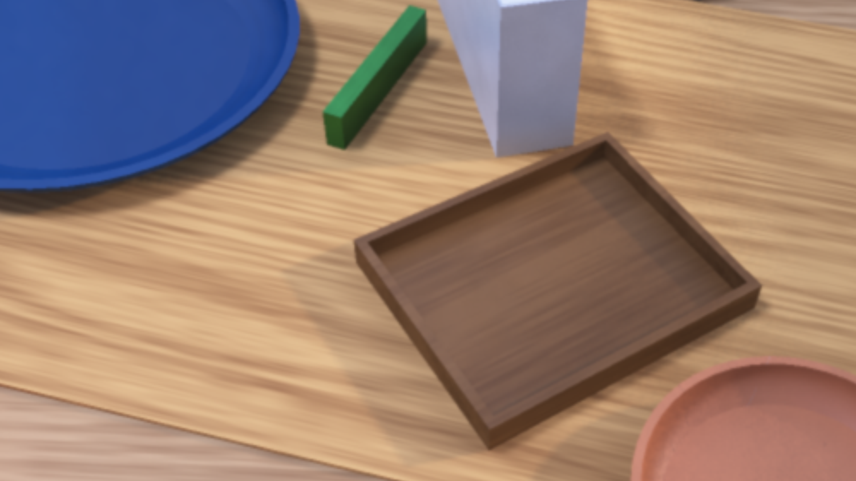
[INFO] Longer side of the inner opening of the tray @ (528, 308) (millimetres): 107 mm
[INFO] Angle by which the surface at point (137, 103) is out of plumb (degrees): 90 degrees
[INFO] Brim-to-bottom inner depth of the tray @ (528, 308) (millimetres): 9 mm
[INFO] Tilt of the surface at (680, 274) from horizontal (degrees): 0 degrees
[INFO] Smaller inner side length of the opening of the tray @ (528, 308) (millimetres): 87 mm
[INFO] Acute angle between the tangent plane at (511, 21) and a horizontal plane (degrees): 90 degrees
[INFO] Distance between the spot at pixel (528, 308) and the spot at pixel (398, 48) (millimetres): 142 mm
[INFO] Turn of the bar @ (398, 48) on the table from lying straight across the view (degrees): 65 degrees
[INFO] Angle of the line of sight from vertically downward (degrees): 42 degrees
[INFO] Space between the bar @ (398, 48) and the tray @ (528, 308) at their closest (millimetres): 57 mm
